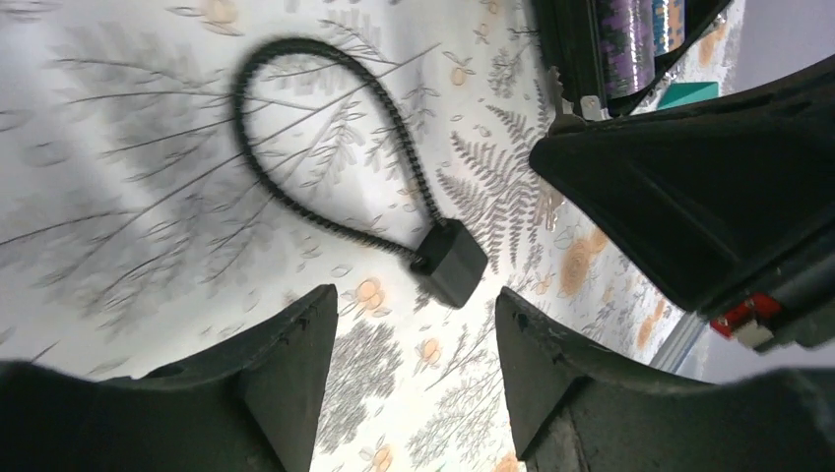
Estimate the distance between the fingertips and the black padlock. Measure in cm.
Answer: 5.1 centimetres
